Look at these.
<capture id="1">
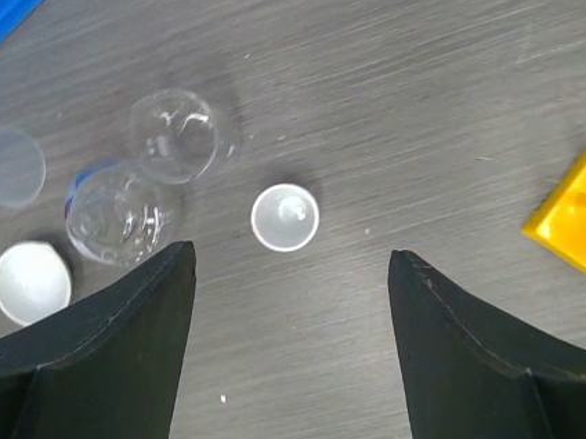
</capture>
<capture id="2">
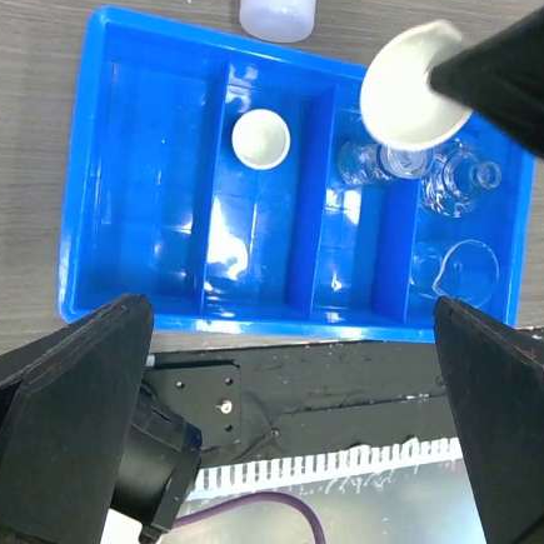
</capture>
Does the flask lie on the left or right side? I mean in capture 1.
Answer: Left
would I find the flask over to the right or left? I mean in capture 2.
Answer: Right
